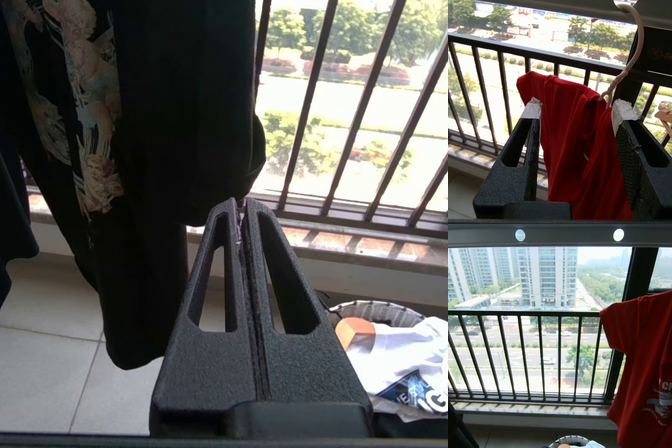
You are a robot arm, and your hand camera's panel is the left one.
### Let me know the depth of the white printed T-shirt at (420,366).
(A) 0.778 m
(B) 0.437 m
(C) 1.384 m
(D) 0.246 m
(A) 0.778 m

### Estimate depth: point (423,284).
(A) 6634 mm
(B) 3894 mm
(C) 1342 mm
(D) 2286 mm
(C) 1342 mm

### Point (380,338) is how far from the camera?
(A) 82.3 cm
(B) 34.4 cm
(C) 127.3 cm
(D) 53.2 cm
(A) 82.3 cm

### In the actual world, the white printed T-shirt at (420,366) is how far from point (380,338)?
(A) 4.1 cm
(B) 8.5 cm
(B) 8.5 cm

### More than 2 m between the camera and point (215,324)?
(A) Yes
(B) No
(B) No

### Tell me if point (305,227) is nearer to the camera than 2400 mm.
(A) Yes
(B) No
(A) Yes

